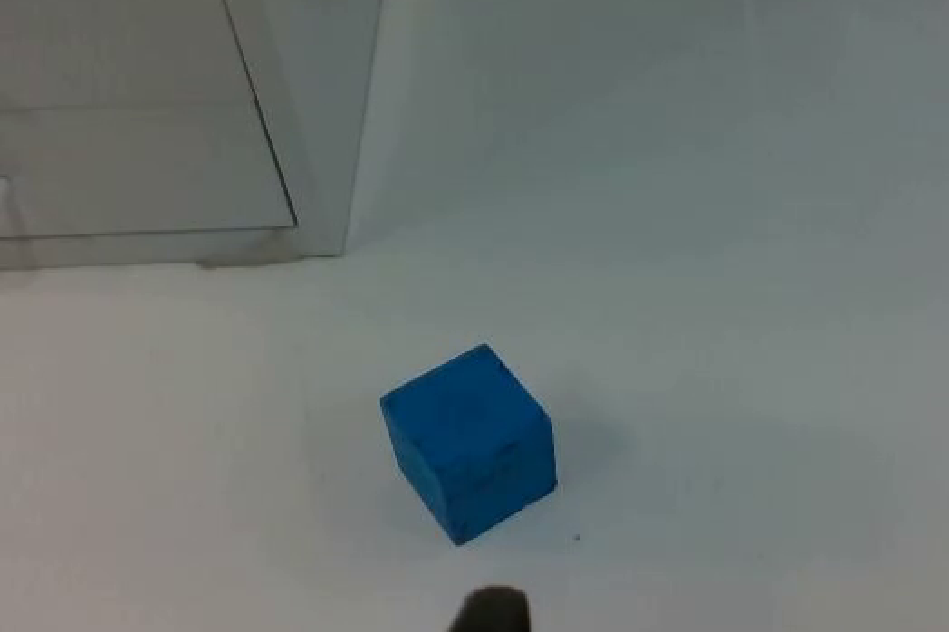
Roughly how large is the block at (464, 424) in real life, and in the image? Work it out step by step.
Actual size ≈ 6.7 cm
Endpoints: (431, 369), (515, 511)
Size in pixels = √((515 - 431)² + (511 - 369)²) = 165 px
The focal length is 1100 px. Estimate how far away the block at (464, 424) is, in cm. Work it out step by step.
Distance = focal length · actual size / size in pixels = 1100 · 6.7 / 165 = 44.7 cm
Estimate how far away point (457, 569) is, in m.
0.44
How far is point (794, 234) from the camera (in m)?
0.55
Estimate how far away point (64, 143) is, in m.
0.49
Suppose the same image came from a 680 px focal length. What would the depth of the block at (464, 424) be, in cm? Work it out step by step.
Distance = focal length · actual size / size in pixels = 680 · 6.7 / 165 = 27.6 cm
